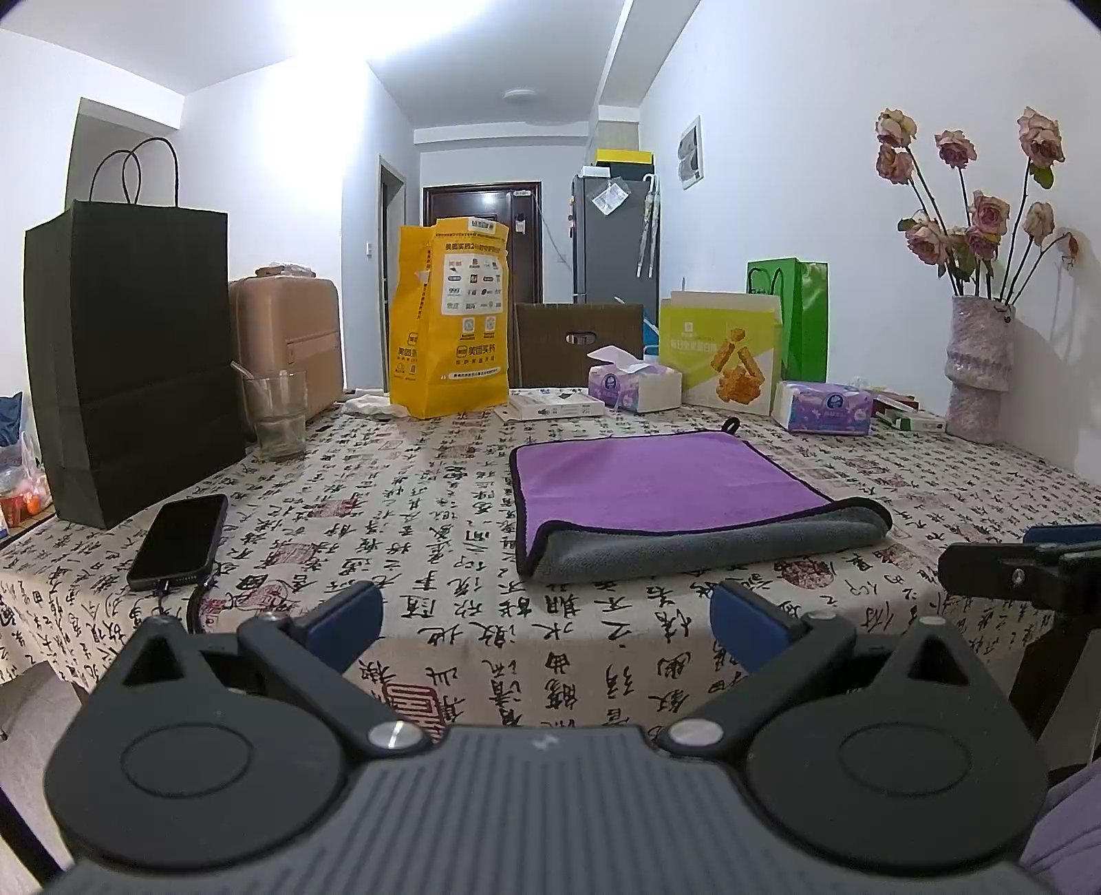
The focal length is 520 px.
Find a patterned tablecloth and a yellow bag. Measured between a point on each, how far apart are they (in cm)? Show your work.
Patterned tablecloth: at (427, 522), depth ≈ 41.2 cm
Yellow bag: at (451, 317), depth ≈ 74.0 cm
Gap in the image plane ≈ 26.7 cm
Depth gap = 74.0 - 41.2 = 32.8 cm
Total distance = √(gap in the image plane² + depth gap²) = √(26.7² + 32.8²) = 42.3 cm
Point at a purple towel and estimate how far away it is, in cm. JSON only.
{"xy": [654, 482], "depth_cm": 49.2}
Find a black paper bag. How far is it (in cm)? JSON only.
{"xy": [131, 359], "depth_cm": 38.5}
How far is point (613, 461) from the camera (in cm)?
55.6
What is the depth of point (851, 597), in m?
0.285
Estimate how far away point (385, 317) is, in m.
3.768
